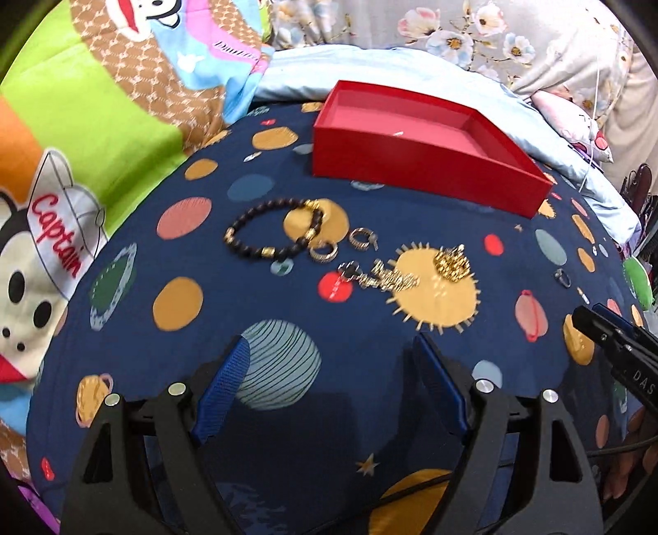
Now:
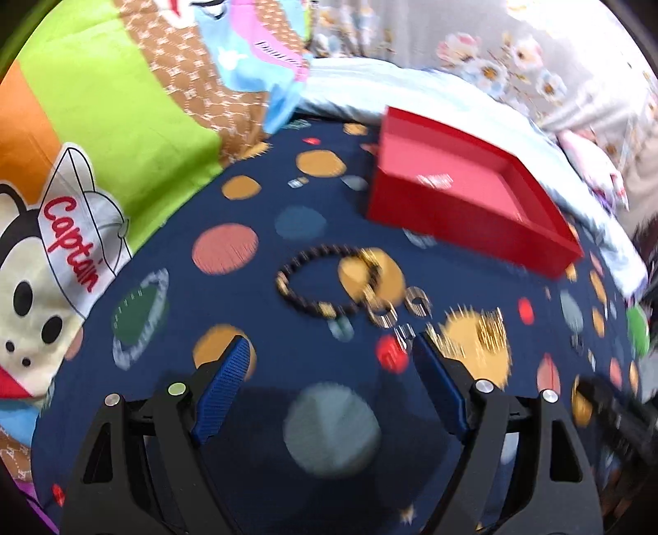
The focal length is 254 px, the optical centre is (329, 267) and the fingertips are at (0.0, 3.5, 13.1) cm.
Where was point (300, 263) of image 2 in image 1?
[247, 218]
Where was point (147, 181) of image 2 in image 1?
[116, 173]
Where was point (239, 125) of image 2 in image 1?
[198, 118]
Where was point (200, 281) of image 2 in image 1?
[162, 246]
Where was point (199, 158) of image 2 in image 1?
[162, 150]
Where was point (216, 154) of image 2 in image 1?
[180, 146]
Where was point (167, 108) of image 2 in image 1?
[132, 112]
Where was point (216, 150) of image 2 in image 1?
[179, 142]
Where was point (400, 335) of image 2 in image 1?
[344, 270]
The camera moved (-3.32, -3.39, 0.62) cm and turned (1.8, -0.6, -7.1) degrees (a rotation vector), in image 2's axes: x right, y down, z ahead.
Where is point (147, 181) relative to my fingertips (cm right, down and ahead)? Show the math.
In image 1: (116, 173)
Lens distortion: too large to triangulate
Estimated depth ~ 15.5 cm
Right of the camera ~ -14.6 cm
Down from the camera ~ -6.9 cm
From the fingertips = (right, down, depth) - fingertips = (-14.6, -6.9, 15.5) - (0.0, 3.5, 13.1) = (-14.6, -10.4, 2.4) cm
Between the fingers? no
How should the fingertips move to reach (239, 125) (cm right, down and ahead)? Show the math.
In image 1: (198, 118)
Lens distortion: too large to triangulate
Estimated depth ~ 25.7 cm
Right of the camera ~ -10.9 cm
Down from the camera ~ -17.2 cm
From the fingertips = (right, down, depth) - fingertips = (-10.9, -17.2, 25.7) - (0.0, 3.5, 13.1) = (-10.9, -20.7, 12.6) cm
Between the fingers? no
